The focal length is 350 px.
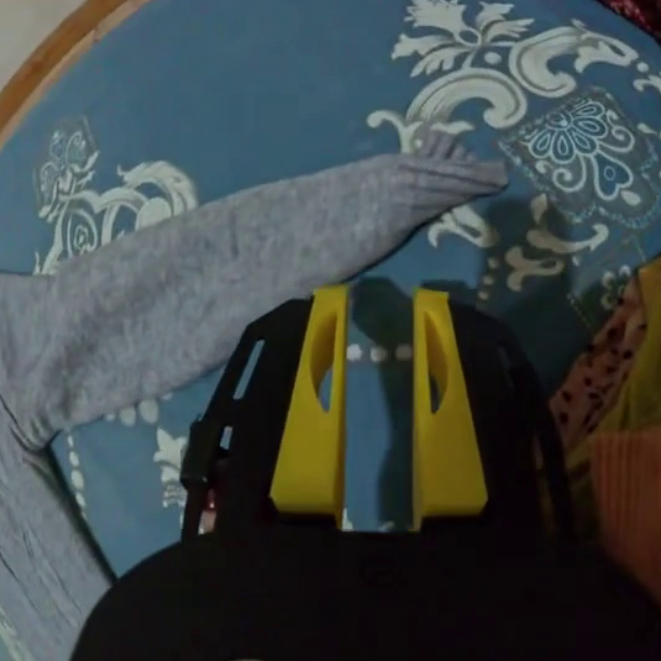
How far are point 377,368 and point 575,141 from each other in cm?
23.2

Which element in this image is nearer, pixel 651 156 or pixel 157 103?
pixel 651 156

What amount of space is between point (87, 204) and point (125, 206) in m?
0.07

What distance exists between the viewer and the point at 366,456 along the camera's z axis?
0.790 ft

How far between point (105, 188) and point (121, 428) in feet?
0.82

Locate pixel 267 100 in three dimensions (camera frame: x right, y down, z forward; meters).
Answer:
(-0.063, -0.206, 0.273)

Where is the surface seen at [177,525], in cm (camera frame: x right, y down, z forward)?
(-14.7, 18.2, 28.5)

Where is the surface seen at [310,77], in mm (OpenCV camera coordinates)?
(-24, -226, 262)

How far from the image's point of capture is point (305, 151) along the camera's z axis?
25.9 cm

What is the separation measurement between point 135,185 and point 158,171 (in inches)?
1.29

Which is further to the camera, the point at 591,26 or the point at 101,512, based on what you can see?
the point at 101,512

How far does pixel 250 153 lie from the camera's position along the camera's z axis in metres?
0.27

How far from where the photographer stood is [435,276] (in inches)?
8.96

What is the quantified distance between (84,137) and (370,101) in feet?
1.23

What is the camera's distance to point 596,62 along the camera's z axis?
7.34 inches

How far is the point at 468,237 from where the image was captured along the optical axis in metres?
0.22

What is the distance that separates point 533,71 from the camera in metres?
0.20

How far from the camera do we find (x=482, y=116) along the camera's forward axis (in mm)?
219

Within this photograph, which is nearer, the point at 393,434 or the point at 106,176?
the point at 393,434

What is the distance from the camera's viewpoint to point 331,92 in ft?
0.84

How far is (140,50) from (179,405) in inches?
18.03
